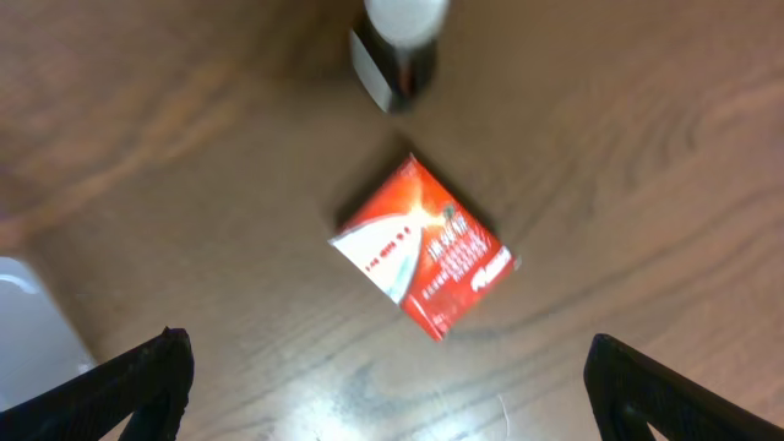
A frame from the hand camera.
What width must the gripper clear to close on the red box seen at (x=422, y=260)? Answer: 8.6 centimeters
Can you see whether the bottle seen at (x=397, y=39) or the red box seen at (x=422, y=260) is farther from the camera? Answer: the red box
